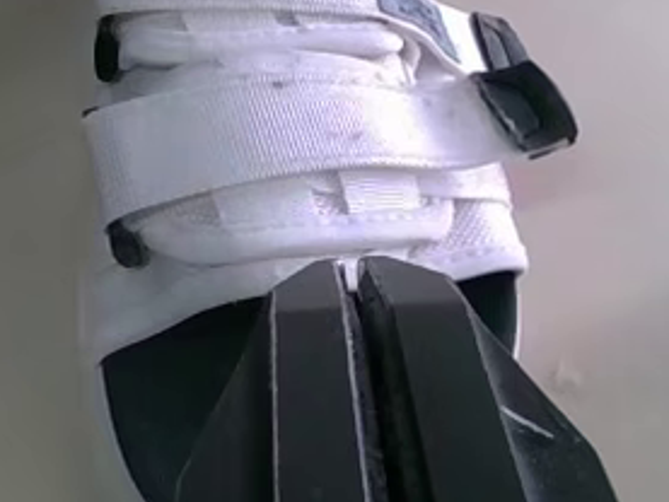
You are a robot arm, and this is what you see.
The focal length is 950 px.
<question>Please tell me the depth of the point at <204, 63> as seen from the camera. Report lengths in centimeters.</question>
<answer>20.2 cm</answer>
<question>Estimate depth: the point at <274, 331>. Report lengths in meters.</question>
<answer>0.078 m</answer>
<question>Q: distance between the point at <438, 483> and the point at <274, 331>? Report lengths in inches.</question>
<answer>0.8 in</answer>
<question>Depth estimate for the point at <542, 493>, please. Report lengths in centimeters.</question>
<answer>6.5 cm</answer>
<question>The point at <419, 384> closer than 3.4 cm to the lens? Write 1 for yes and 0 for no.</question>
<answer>0</answer>
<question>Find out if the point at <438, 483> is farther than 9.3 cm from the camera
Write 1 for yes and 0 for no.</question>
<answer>0</answer>
